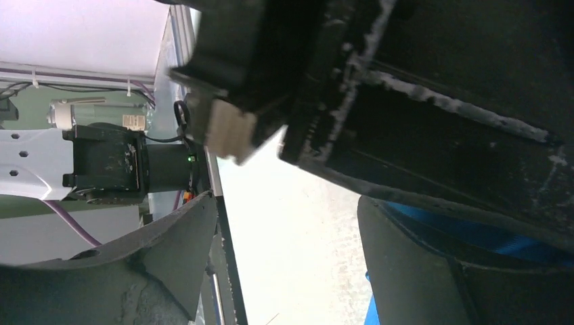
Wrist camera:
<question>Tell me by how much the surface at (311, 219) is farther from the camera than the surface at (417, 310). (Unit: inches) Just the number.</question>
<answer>4.6</answer>
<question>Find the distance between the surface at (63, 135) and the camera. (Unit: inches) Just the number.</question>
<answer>11.6</answer>
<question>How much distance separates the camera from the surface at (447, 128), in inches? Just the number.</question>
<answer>2.5</answer>
